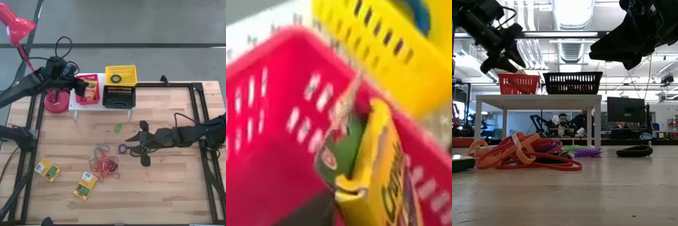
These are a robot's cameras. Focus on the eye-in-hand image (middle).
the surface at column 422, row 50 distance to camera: 0.201 m.
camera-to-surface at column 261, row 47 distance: 0.171 m.
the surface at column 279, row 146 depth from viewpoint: 0.217 m.
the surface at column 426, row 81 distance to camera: 0.211 m.
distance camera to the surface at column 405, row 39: 0.206 m.
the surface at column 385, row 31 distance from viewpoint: 0.214 m.
